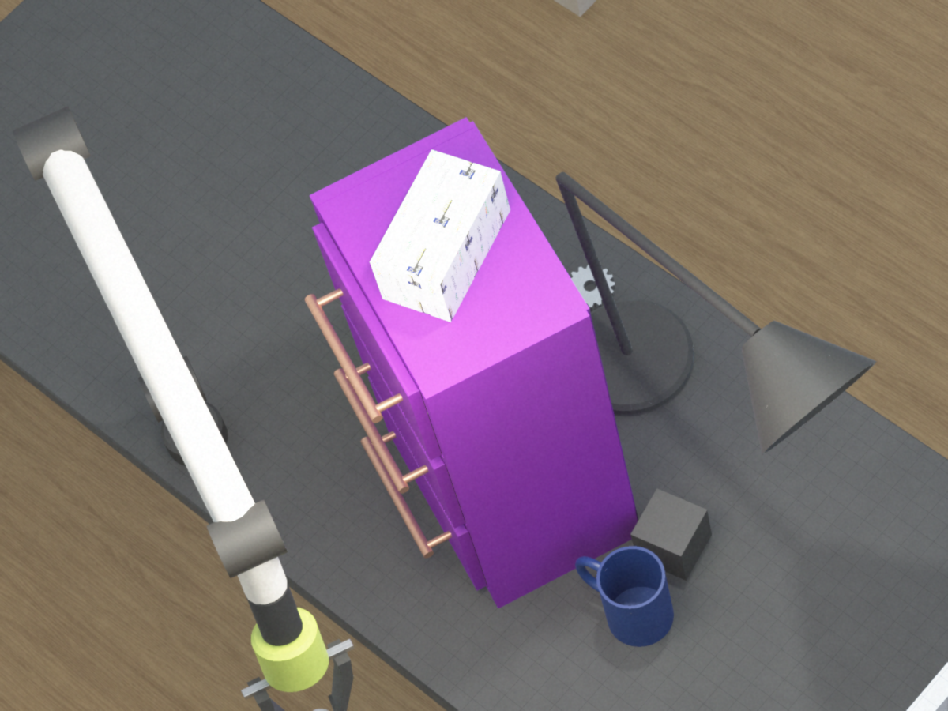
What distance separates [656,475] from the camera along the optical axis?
10.231ft

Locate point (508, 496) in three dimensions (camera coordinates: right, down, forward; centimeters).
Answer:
(3.4, 13.9, 289.1)

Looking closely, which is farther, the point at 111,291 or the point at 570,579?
the point at 570,579

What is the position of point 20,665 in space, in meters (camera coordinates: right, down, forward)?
(-0.636, 0.435, 4.121)

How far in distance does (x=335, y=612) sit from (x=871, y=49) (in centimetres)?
168.4

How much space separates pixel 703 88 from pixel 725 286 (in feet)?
1.155

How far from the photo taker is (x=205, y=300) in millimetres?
3315

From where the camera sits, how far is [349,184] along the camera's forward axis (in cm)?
281.0

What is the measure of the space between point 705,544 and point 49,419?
1522 millimetres

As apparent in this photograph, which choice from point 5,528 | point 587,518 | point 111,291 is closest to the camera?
point 111,291

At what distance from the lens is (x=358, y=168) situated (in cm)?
337.3

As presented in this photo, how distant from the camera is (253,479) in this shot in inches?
125.62

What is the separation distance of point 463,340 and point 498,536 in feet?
1.025

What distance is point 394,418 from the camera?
9.812ft

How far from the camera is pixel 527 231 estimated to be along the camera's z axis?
275.3 cm

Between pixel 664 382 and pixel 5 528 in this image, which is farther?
pixel 5 528

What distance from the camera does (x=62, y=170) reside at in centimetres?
272.3
